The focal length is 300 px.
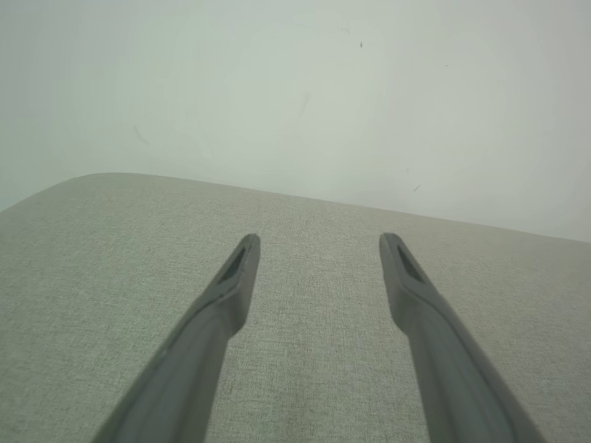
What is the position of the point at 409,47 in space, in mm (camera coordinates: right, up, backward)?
(207, 316, -537)

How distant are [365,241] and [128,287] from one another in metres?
0.255

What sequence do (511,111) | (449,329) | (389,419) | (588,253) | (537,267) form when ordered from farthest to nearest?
(511,111) > (588,253) > (537,267) > (389,419) > (449,329)

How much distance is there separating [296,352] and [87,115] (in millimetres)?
647

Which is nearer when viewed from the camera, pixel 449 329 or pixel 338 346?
pixel 449 329

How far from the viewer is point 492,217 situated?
66.6cm

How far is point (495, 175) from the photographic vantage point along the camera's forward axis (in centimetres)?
62.6

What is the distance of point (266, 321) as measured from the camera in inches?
9.41

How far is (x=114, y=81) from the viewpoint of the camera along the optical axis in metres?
0.584

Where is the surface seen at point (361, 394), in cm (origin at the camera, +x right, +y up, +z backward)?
(4.5, -11.9, -19.7)

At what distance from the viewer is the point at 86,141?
63.5 cm

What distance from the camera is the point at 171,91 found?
0.588 meters

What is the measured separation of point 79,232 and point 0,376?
16.7cm

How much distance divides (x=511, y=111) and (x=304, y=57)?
0.421 m

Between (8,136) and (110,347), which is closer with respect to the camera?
(110,347)

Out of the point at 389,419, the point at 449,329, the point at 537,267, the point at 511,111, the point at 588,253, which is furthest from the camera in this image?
the point at 511,111

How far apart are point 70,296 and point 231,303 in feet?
0.760

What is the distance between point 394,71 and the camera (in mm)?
556

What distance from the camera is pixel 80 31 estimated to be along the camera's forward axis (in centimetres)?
54.9

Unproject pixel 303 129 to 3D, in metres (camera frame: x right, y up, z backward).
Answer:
(0.017, 0.184, -0.608)

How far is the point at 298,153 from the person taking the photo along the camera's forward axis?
2.061ft

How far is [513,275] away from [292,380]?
307 millimetres

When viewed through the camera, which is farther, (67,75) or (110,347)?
(67,75)
